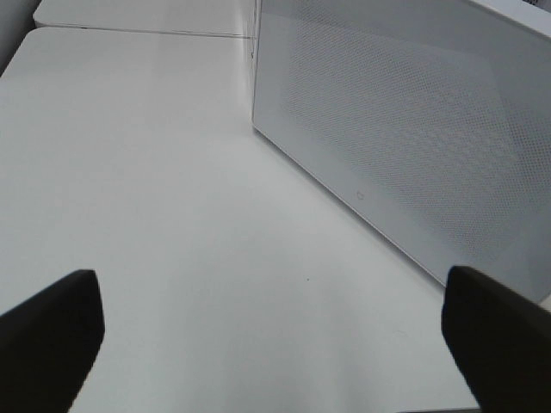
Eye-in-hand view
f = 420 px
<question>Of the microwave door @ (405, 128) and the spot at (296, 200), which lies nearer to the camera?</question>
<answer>Going with the microwave door @ (405, 128).</answer>
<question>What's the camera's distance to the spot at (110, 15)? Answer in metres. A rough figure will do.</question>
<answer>I'd say 0.72 metres.</answer>
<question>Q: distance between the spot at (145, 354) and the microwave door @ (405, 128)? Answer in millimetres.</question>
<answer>About 283 millimetres, straight-line.</answer>
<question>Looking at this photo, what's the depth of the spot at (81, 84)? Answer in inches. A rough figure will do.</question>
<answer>Roughly 23 inches.</answer>
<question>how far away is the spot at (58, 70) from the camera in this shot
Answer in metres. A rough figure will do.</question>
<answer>It's roughly 0.60 metres from the lens.</answer>
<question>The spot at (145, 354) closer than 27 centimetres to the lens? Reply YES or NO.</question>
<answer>NO</answer>
